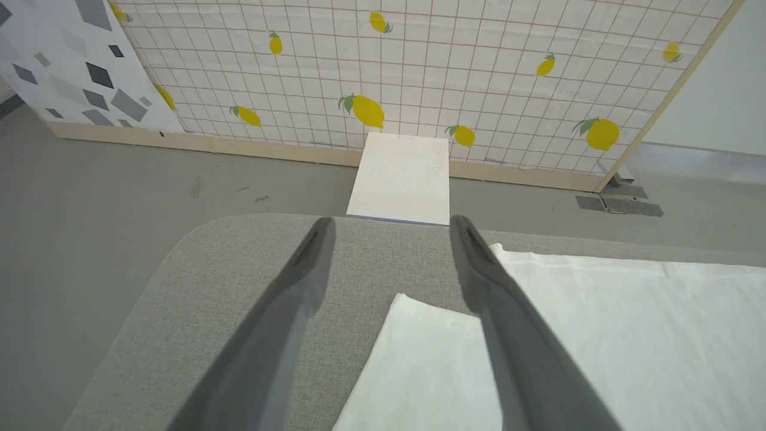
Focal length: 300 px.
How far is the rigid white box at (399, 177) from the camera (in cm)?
71.0
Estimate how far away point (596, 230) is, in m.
0.780
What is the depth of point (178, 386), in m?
0.233
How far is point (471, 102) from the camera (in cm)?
71.2
